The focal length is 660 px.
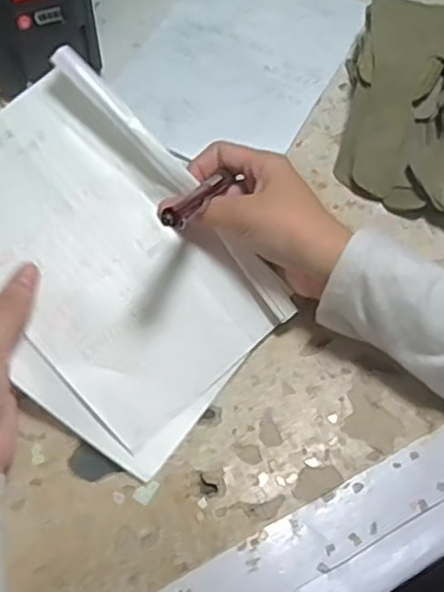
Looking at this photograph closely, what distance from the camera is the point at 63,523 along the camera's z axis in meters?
0.363

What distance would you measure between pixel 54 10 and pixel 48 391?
0.257 metres

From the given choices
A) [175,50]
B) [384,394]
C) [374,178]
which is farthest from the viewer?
[175,50]

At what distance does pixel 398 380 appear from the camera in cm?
40.5

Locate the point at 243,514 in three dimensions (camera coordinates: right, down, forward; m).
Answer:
(0.012, 0.123, 0.363)

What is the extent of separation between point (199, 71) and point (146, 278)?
0.684 ft

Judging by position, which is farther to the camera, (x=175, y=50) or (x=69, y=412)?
(x=175, y=50)

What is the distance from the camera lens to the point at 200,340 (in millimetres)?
405

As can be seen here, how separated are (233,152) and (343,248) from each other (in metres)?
0.099

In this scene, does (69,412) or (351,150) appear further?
(351,150)

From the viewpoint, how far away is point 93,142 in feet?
1.347

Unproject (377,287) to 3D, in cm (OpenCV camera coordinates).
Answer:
(8.6, -0.4, 36.4)

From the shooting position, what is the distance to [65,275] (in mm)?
396

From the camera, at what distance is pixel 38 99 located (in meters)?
0.405

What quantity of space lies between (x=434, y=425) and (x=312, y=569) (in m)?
0.114

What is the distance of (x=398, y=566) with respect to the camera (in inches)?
13.74

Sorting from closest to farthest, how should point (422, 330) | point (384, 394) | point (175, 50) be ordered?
point (422, 330) < point (384, 394) < point (175, 50)

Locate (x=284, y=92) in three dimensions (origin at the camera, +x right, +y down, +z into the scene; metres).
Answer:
(0.048, -0.154, 0.520)

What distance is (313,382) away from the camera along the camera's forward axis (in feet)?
1.327

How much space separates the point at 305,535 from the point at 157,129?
1.016ft

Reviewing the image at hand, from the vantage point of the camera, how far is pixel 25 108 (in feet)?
1.326

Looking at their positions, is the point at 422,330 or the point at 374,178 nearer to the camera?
the point at 422,330

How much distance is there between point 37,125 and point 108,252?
3.37 inches
